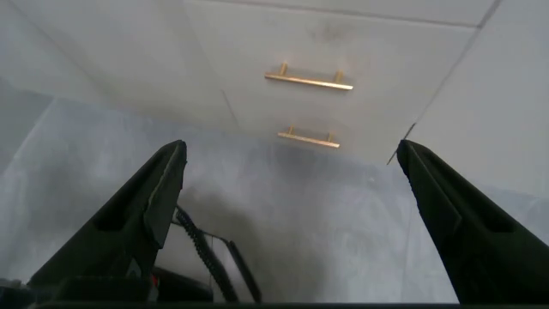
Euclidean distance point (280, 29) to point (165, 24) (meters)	0.195
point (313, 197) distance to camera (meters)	0.818
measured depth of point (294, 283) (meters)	0.742
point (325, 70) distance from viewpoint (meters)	0.434
